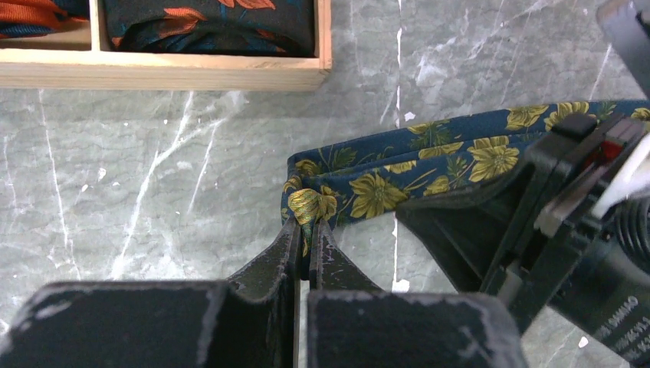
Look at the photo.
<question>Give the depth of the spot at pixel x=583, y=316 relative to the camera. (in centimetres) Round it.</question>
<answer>13 centimetres or so.</answer>
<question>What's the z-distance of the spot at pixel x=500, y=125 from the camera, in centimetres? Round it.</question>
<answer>Estimated at 25 centimetres.</answer>
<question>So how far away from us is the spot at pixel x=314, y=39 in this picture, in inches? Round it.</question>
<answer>Roughly 7 inches.</answer>
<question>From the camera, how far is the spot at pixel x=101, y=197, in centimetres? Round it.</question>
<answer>Close to 20 centimetres.</answer>
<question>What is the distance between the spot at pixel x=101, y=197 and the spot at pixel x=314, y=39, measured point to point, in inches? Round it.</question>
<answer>Around 6 inches, point to point.</answer>
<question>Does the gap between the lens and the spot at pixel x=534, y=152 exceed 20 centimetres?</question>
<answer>No</answer>
